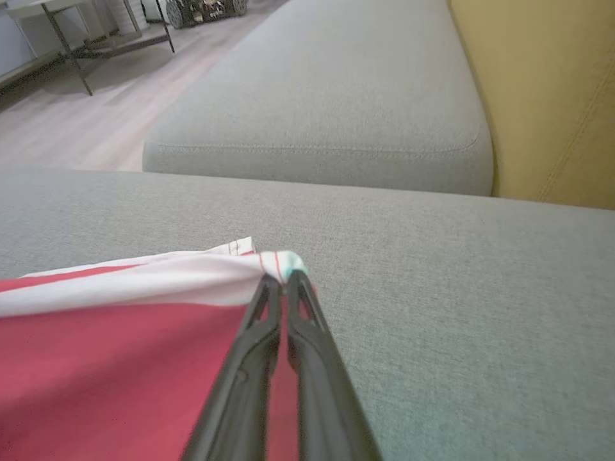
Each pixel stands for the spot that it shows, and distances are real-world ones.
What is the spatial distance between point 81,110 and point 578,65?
6.466 ft

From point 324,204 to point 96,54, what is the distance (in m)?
2.549

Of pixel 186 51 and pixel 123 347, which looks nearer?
pixel 123 347

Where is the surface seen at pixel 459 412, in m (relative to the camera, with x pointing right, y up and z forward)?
(0.076, -0.090, 0.154)

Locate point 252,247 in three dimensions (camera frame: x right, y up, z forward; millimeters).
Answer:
(-43, -13, 243)

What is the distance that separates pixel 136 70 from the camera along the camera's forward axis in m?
1.978

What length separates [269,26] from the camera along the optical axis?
0.877 metres

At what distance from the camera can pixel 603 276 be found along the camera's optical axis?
8.54 inches

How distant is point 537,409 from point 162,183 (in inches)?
14.45

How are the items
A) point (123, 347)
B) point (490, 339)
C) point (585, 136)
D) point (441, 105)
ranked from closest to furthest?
1. point (123, 347)
2. point (490, 339)
3. point (585, 136)
4. point (441, 105)

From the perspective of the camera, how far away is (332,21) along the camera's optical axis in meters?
0.792

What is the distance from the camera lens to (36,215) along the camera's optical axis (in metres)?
0.319

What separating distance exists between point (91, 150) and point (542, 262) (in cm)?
150.3

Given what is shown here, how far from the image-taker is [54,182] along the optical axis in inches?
14.93

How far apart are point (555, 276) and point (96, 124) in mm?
1758

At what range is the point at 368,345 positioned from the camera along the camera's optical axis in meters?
0.182

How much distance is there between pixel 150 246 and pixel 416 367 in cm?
22.2

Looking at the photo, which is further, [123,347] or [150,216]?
[150,216]

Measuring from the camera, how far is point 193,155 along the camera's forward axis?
1.607ft

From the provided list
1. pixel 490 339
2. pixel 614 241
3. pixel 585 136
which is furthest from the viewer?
pixel 585 136

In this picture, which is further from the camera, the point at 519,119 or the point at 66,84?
the point at 66,84

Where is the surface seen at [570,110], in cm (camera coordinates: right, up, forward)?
(26.0, 11.9, 33.4)

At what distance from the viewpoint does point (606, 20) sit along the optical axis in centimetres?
28.4
